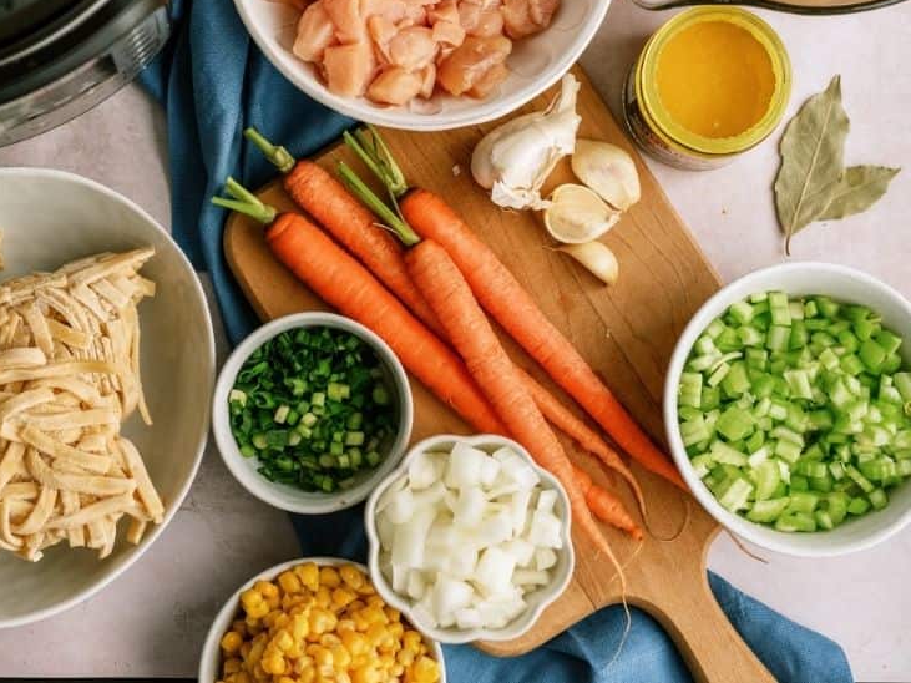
- What's the biggest dimension of the carrot @ [495, 370]? Give it in mm.
= 190
- For the log: distance between the white ceramic bowl @ [30, 244] and the white bowl of chopped celery @ [810, 410]? Give it in mm.
= 399
